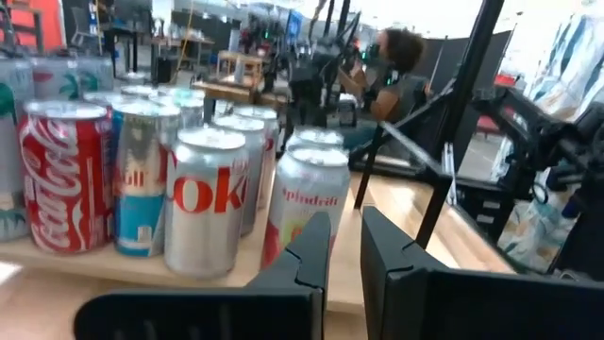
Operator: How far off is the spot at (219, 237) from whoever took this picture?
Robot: approximately 26.8cm
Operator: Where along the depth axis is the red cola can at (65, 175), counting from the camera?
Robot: approximately 23.8cm
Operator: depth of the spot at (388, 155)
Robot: approximately 91.9cm
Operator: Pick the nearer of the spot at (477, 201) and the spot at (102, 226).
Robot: the spot at (102, 226)
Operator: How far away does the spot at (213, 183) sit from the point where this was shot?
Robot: approximately 24.6cm
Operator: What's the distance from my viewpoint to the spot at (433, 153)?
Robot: approximately 76.2cm
